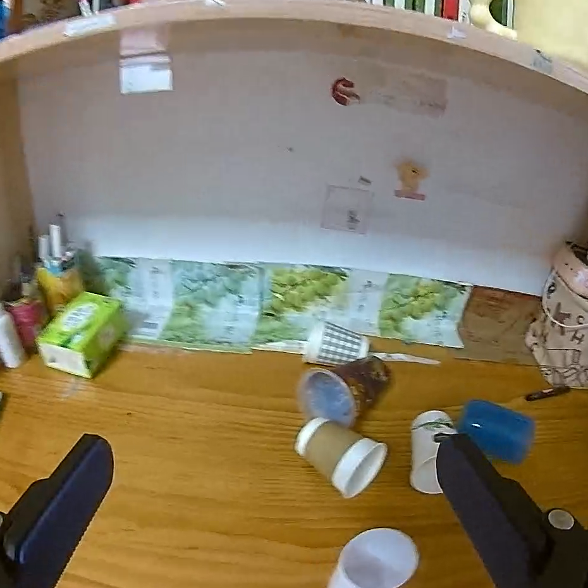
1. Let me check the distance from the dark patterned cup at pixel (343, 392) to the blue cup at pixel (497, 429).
211 mm.
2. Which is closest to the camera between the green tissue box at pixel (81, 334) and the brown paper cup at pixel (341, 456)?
The brown paper cup.
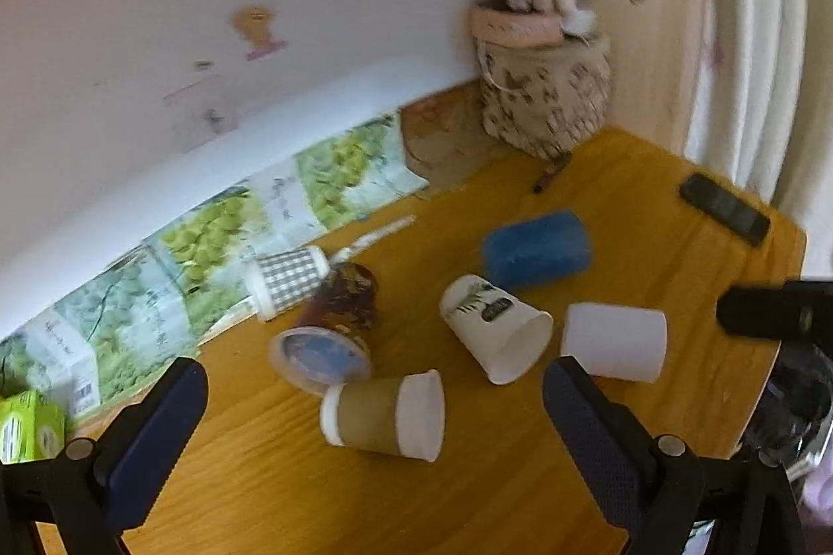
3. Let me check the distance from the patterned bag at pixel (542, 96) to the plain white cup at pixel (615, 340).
347 mm.
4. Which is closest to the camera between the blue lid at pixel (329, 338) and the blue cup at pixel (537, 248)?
The blue lid.
